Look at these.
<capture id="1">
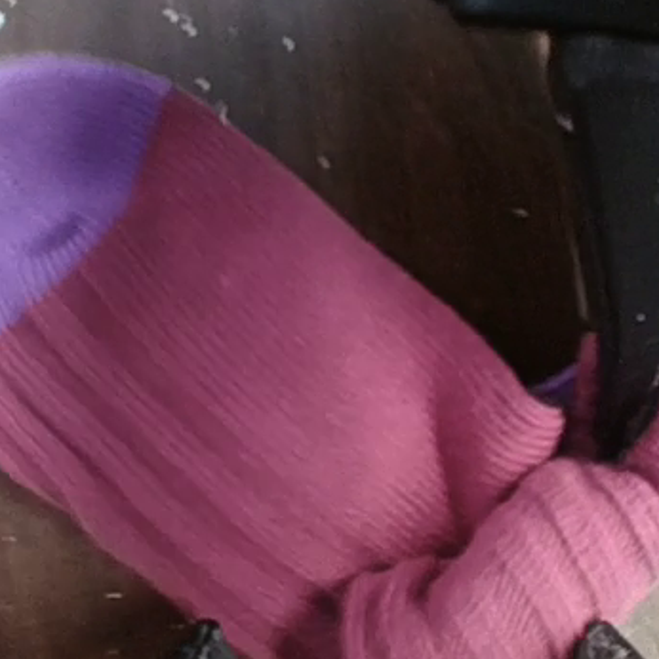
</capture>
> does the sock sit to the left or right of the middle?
left
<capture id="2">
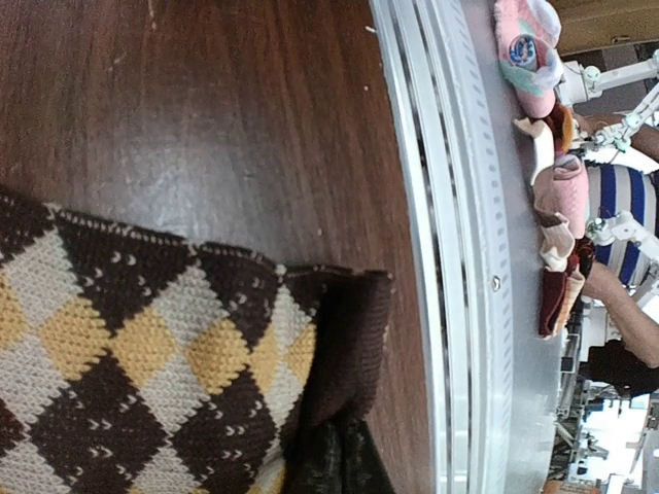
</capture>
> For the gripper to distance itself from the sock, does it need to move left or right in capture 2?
left
